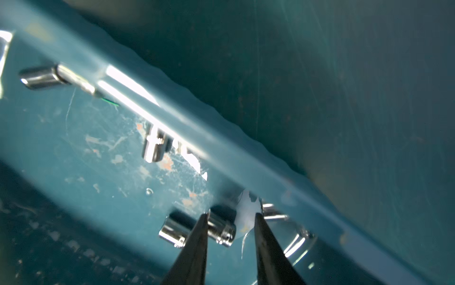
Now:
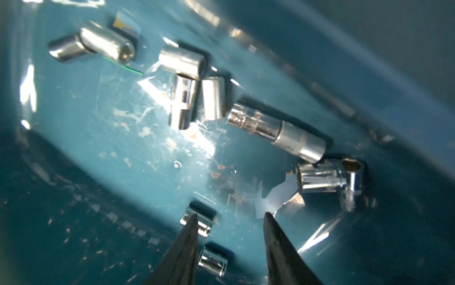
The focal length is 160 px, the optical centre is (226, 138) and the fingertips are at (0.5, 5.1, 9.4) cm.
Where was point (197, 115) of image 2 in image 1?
[171, 147]
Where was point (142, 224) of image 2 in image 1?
[107, 252]
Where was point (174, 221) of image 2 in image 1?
[143, 248]
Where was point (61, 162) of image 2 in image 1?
[18, 186]
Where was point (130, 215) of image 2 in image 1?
[93, 242]
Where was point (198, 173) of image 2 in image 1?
[170, 200]
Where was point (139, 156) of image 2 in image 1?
[110, 182]
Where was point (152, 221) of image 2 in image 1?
[119, 248]
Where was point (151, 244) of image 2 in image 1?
[115, 273]
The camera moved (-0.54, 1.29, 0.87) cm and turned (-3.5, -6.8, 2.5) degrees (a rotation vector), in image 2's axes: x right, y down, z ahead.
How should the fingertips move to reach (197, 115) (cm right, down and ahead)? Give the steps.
Match in image 1: (171, 147)
Lens distortion: small, but non-square pixels can throw off triangulation
Depth by eye: about 9.3 cm
Right of the camera = (x - centre x) * depth / focal length = (197 - 226) * 9.3 / 160 = -1.7 cm
Down from the camera = (y - centre y) * depth / focal length = (115 - 138) * 9.3 / 160 = -1.3 cm
Offset = (right, down, depth) - fingertips = (-1.7, -1.3, 9.3) - (0.5, 5.1, 9.4) = (-2.2, -6.4, -0.1) cm
Between the fingers? no
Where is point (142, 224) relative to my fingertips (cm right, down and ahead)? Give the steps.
Match in image 1: (107, 252)
Lens distortion: small
Corrected for the turn = (107, 252) rotated by (3.5, 6.8, -2.5) degrees = (142, 235)
Shift in y = 235 - 224 = 11 px
Pixels from centre = 235 - 138 = 97 px
Depth = (focal length * move down - pixels from centre * move ahead) / shift = (160 * 1.29 - 97 * 0.87) / 11 = (206.4 - 84.39) / 11 = 122.01 / 11 = 11.1 cm
Right of the camera: about -5.9 cm
Down from the camera: about 5.6 cm
Offset = (right, down, depth) - fingertips = (-5.9, 5.6, 11.1) - (0.5, 5.1, 9.4) = (-6.4, 0.5, 1.7) cm
Between the fingers? no
